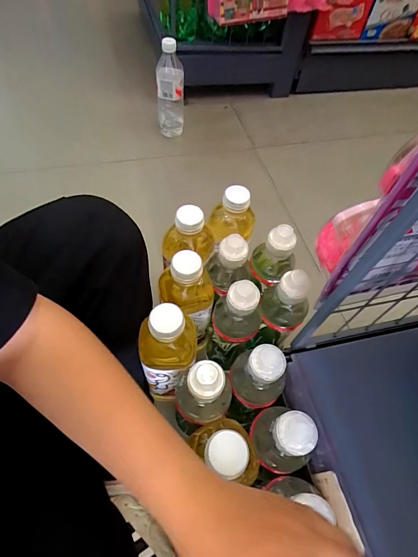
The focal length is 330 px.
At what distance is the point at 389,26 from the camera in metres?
1.005

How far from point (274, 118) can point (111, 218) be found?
2.403 feet

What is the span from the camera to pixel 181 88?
2.602 feet

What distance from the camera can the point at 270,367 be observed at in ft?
1.136

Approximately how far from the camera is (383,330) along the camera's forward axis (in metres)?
0.461

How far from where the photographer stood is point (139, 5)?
1.096 m

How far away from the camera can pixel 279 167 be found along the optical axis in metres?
0.902

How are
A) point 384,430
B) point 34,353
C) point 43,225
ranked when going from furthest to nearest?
1. point 384,430
2. point 43,225
3. point 34,353

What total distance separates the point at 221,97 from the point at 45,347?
38.29 inches

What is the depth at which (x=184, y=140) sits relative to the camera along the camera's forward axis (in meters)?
0.891

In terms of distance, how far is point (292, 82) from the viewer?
1.027 m

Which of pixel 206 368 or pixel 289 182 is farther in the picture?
pixel 289 182

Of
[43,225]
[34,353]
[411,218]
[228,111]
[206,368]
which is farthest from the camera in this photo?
[228,111]

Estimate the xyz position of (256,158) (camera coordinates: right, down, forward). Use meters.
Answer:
(0.126, -0.318, 0.863)

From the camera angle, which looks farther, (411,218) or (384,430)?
(384,430)

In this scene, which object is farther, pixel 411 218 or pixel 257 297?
pixel 257 297

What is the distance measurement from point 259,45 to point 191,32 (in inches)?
7.36

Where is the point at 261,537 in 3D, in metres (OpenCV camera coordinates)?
(0.035, 0.170, 0.214)

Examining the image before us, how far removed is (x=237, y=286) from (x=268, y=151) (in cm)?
62.7

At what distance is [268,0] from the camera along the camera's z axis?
2.552 feet

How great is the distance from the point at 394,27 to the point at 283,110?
0.433 meters

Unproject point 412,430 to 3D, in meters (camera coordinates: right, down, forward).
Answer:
(0.296, 0.222, 0.474)

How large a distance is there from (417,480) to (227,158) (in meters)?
0.726
